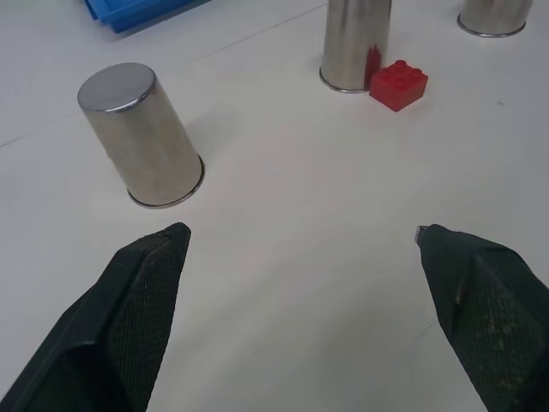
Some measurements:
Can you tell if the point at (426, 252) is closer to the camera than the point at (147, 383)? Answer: No.
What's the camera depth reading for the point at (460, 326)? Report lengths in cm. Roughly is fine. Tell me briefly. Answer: Looks like 8 cm.
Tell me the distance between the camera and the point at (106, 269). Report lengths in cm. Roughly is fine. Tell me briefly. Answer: Somewhere near 7 cm.
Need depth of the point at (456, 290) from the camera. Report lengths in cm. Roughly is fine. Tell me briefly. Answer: 8 cm, roughly.
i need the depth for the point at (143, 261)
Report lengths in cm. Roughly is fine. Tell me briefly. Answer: Close to 7 cm.
